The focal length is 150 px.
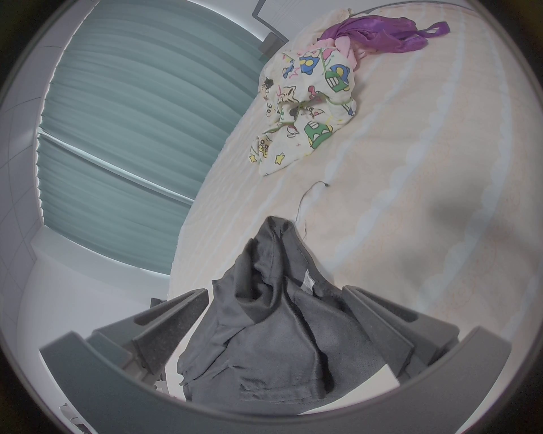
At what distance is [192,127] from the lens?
1.15 m

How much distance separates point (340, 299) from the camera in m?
0.11

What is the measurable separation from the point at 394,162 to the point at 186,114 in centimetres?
157.4

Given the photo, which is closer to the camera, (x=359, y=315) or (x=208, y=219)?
(x=359, y=315)

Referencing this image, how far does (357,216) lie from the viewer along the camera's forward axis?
12.9cm

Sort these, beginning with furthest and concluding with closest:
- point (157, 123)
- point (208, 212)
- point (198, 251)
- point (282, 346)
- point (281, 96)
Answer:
1. point (157, 123)
2. point (208, 212)
3. point (198, 251)
4. point (281, 96)
5. point (282, 346)

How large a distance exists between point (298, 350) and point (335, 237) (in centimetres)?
11.8

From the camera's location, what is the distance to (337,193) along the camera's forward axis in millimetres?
154

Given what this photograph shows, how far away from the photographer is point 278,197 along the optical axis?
237mm

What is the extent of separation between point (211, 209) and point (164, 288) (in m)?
2.33

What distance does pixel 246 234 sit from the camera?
27.6cm

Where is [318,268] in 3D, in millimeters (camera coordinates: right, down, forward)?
(48, 53, 143)

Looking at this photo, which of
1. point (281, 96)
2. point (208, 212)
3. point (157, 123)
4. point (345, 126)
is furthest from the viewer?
point (157, 123)

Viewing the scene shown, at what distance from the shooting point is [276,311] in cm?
14.7

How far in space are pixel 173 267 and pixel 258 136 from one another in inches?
46.78

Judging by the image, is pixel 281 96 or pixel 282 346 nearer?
pixel 282 346

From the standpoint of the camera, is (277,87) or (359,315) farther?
(277,87)

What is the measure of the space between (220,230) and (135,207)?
1729 millimetres

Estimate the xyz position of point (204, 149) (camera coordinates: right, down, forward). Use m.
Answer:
(-0.660, -0.674, 1.306)

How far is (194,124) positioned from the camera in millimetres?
1138

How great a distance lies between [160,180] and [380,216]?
178.2cm

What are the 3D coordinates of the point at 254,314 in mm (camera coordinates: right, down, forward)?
(-19, 115, 153)

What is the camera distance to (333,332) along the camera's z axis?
0.10m
